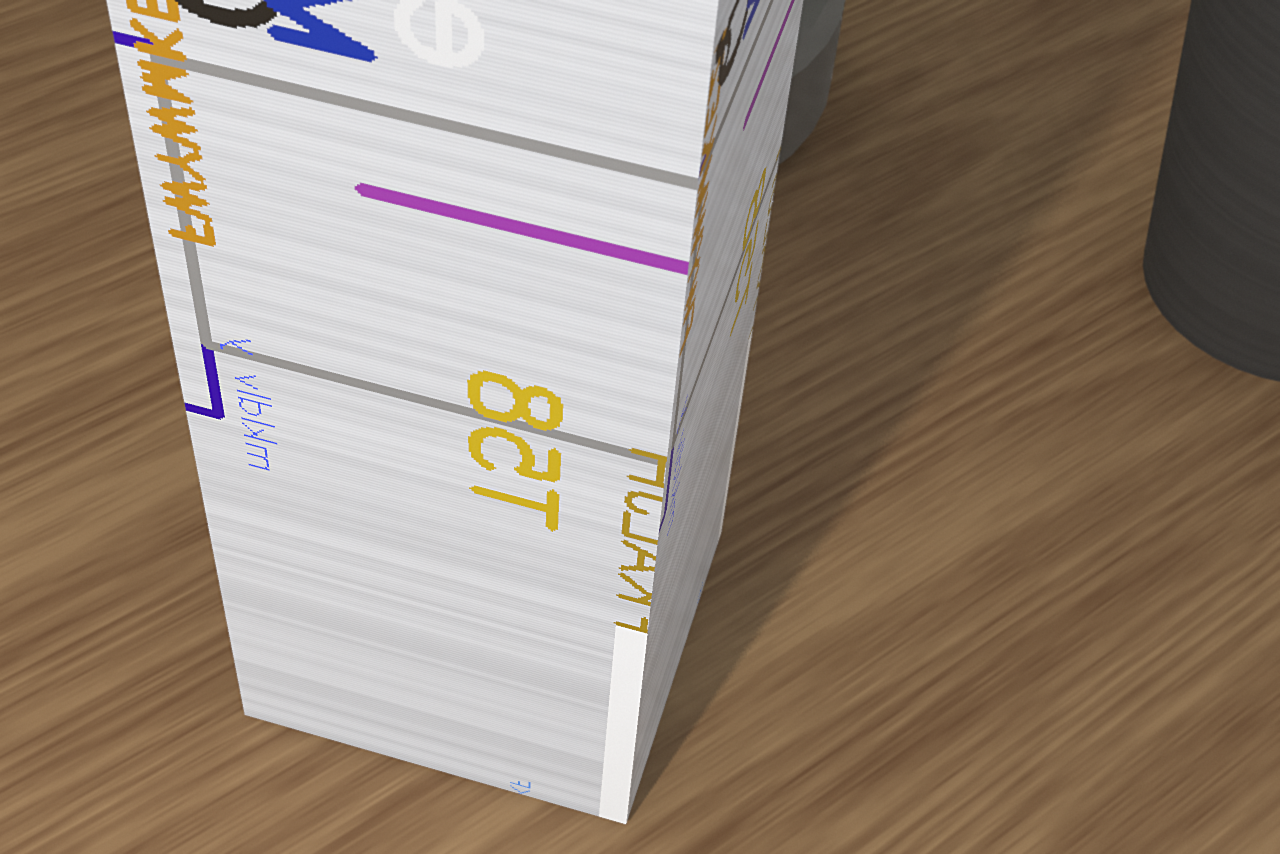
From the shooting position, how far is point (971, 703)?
0.351 metres

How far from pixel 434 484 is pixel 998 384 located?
17.8cm

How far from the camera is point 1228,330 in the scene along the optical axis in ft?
1.337

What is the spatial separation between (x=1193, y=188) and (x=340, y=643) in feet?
0.690

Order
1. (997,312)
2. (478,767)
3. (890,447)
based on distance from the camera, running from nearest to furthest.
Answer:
(478,767)
(890,447)
(997,312)

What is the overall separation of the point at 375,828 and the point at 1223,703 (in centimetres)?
16.5

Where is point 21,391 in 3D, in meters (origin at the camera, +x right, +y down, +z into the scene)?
(-0.133, -0.008, 0.388)

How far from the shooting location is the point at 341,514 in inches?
11.11

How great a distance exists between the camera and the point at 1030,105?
474 millimetres

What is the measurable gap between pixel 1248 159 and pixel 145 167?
234mm

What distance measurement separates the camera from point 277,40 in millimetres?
215

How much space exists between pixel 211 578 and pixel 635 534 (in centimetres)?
12.7

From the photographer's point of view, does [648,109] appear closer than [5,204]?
Yes

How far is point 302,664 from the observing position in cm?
31.9

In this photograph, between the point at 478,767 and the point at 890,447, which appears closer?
the point at 478,767

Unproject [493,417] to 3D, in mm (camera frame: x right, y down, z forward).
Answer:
(-21, -1, 255)

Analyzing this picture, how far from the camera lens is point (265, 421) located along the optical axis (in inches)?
10.64

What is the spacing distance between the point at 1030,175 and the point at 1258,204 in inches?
3.36

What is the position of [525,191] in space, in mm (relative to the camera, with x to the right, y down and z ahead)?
(-14, -29, 221)

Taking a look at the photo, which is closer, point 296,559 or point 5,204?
point 296,559

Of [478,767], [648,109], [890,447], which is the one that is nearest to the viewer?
[648,109]

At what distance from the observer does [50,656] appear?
1.132 ft

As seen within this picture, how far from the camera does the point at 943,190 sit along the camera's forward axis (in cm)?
45.0
